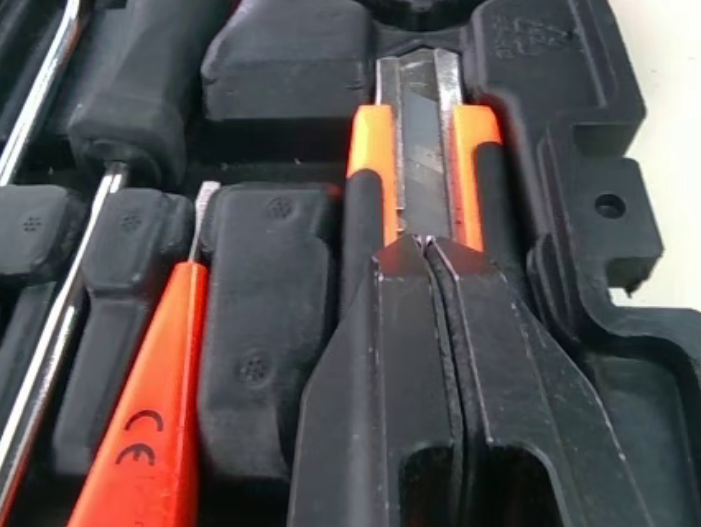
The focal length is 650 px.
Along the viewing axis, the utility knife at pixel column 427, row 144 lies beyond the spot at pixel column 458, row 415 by 6.3 centimetres.
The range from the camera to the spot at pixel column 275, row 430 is 9.4 centimetres.
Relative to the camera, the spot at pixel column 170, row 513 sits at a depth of 8.6 centimetres.
